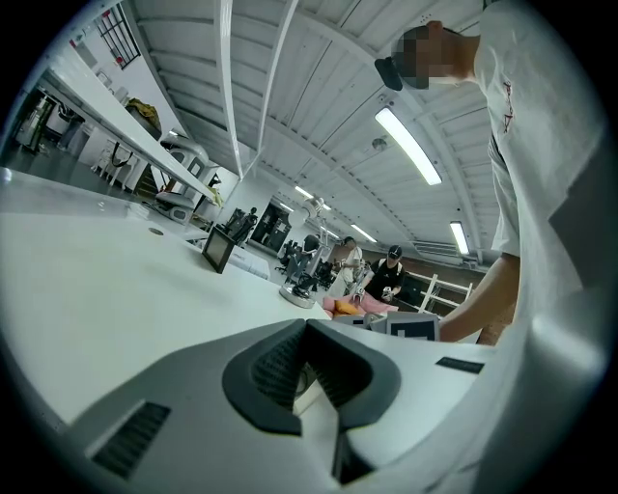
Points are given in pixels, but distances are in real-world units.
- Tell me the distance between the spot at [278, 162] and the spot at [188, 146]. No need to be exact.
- 3.5 metres
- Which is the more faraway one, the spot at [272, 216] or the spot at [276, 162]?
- The spot at [272, 216]
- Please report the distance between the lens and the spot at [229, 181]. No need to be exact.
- 4.6 metres
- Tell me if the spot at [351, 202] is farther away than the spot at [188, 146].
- Yes
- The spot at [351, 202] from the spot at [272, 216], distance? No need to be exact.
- 2.6 metres
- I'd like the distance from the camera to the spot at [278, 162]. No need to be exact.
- 3.8 metres
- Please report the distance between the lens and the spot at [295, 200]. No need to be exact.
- 4.8 metres
